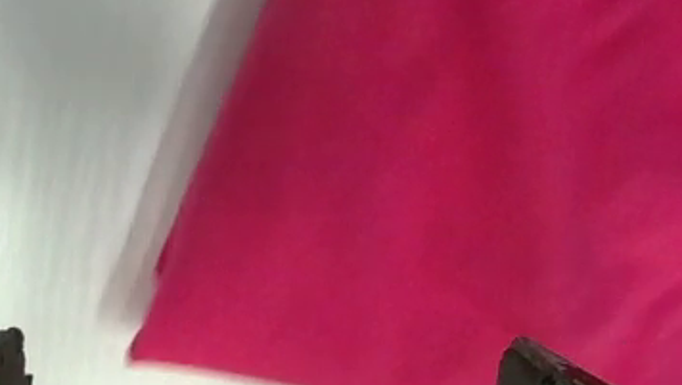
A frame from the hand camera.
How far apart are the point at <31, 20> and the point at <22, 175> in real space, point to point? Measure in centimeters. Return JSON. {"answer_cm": 3.5}
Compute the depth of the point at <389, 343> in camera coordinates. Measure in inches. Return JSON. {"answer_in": 9.5}
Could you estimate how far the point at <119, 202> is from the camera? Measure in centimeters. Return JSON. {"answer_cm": 19.7}
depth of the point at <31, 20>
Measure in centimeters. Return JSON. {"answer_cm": 17.3}
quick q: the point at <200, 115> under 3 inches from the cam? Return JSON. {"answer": false}
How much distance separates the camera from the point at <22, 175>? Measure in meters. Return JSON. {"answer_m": 0.184}
